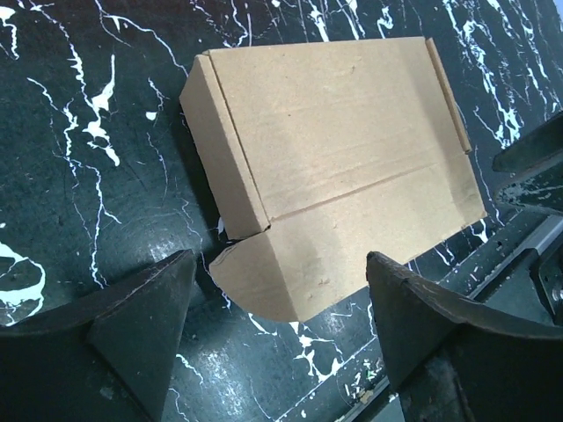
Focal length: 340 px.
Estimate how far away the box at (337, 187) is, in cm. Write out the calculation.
Actual span ~ 14.2 cm
Edges: (312, 43), (356, 291)
Span in pixels = sqrt((356 - 312)**2 + (291 - 43)**2) = 252 px
Distance from the camera = focal length * actual span / span in pixels = 340 * 14.2 / 252 = 19.2 cm
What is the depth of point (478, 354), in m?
0.063
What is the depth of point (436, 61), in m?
0.248
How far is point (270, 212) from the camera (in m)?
0.168
